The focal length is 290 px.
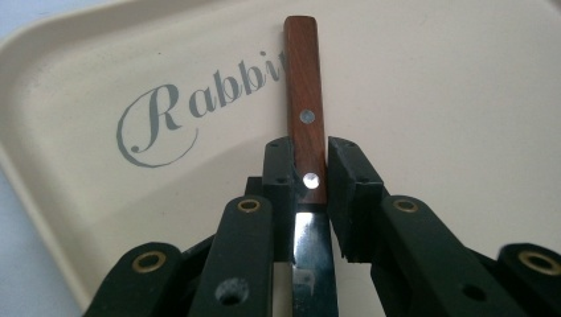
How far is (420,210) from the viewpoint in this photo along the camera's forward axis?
7.3 centimetres

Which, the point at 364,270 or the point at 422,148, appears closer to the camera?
the point at 364,270

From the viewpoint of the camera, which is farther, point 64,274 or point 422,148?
point 422,148

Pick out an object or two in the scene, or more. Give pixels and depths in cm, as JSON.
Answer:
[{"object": "wooden-handled knife", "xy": [304, 99], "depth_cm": 10.9}]

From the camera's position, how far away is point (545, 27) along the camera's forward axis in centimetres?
22.7

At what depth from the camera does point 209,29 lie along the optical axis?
13.6 centimetres

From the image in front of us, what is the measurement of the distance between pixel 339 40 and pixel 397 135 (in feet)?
0.202

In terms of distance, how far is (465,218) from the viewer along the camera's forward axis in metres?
0.138

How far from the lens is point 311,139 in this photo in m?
0.103

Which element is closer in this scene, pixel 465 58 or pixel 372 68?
pixel 372 68

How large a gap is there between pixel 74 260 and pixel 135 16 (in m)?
0.099

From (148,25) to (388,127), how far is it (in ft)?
0.401

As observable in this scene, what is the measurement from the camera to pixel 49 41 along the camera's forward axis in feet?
0.349

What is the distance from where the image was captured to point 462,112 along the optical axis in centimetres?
16.4

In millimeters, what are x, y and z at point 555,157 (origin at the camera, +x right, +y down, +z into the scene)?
(166, -1, 173)

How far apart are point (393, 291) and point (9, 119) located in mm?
129

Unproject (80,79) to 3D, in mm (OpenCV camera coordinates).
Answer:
(-78, -31, 110)

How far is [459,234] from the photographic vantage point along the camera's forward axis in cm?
13.4
